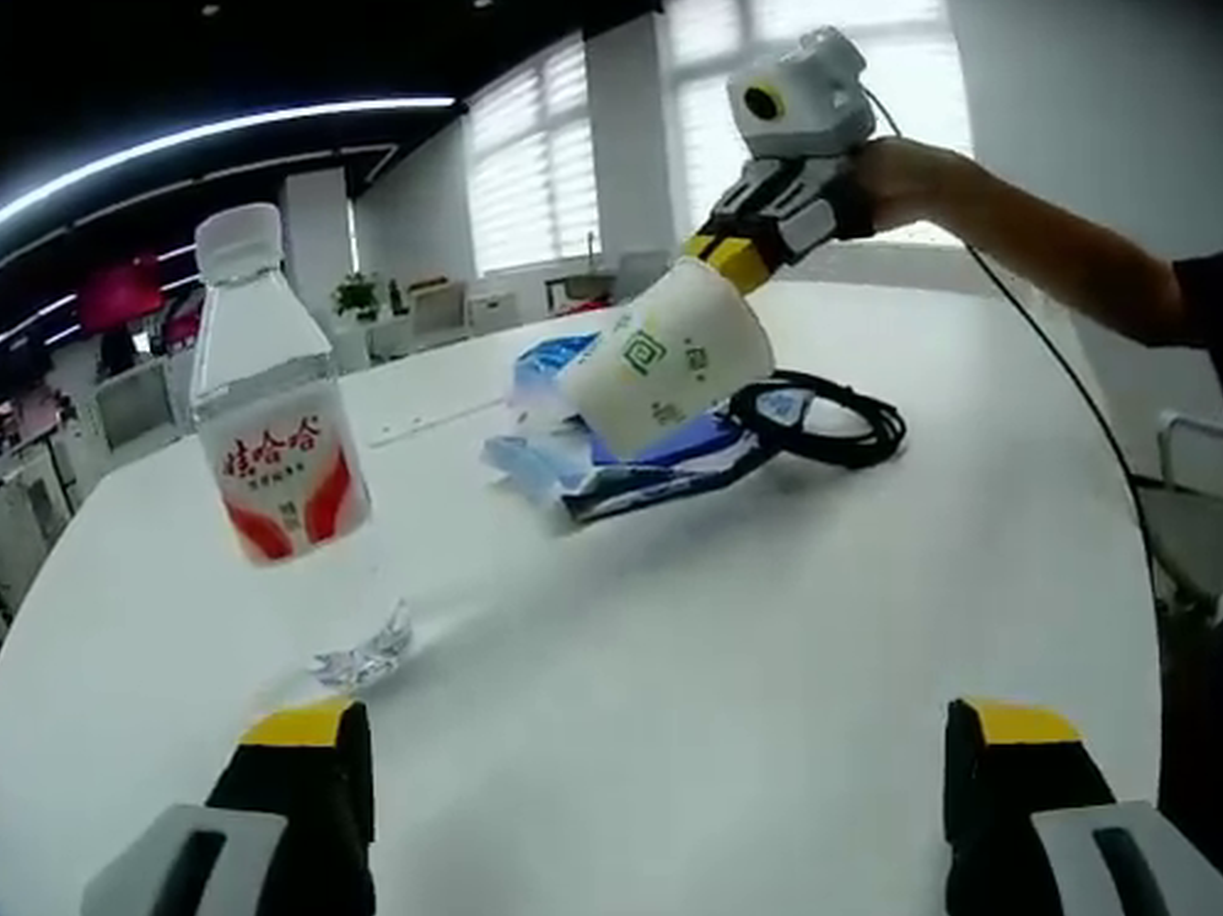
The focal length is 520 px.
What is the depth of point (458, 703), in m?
0.159
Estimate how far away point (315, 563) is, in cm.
13.9
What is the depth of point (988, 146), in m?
1.579
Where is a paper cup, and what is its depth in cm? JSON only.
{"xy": [688, 342], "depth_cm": 21.3}
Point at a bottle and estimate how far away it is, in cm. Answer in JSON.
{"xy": [273, 428], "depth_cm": 12.1}
